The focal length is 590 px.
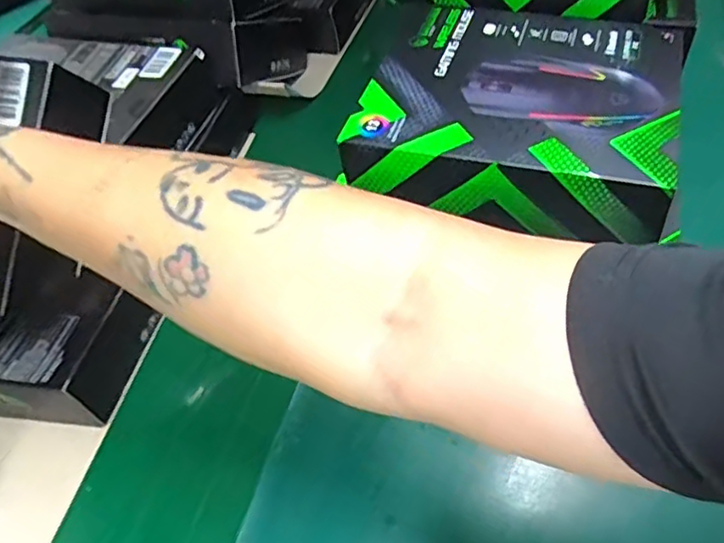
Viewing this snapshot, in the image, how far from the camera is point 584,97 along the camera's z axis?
0.329 meters

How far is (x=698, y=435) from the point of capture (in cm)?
16.3

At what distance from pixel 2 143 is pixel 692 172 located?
469 millimetres

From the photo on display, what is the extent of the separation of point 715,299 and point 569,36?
25.5 centimetres

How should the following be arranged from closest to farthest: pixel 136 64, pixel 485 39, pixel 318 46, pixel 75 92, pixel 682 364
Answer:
1. pixel 682 364
2. pixel 485 39
3. pixel 75 92
4. pixel 136 64
5. pixel 318 46

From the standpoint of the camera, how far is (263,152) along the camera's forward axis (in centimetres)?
63.9

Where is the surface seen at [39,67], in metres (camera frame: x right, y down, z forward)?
(-0.191, -0.123, 0.395)

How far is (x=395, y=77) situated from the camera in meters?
0.363

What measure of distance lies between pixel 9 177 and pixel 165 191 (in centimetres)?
8.3

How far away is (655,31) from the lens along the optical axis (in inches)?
14.42

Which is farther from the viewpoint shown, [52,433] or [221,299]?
[52,433]

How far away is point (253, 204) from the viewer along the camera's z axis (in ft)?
0.780

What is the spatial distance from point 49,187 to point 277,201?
114mm

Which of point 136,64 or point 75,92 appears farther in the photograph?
point 136,64

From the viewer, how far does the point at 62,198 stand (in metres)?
0.282

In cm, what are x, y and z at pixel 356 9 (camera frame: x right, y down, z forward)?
(-0.3, -31.0, 71.5)

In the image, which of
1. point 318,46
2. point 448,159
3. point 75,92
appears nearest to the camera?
point 448,159

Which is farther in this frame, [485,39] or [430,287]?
[485,39]

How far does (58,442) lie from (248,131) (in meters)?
0.324

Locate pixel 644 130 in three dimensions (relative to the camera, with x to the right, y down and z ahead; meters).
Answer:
(0.152, -0.077, 0.301)

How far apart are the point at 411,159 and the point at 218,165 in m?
0.109

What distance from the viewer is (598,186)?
11.47 inches

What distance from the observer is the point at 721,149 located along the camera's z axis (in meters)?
0.456
